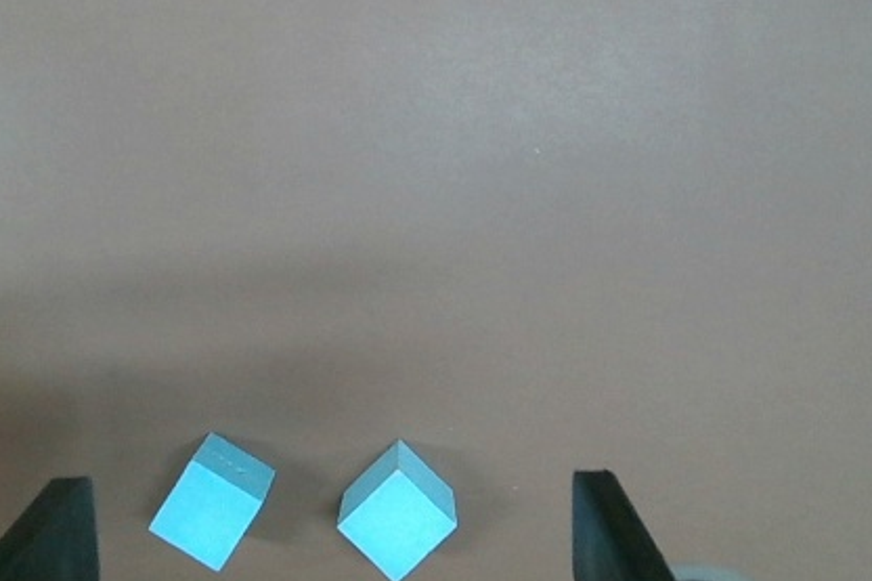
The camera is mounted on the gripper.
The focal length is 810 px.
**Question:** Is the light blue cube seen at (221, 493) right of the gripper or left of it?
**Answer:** Left

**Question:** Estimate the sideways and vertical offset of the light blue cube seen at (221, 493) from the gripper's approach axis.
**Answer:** 10.4 cm to the left; 19.9 cm down

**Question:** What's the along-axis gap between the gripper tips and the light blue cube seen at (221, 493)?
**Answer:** 38.2 cm

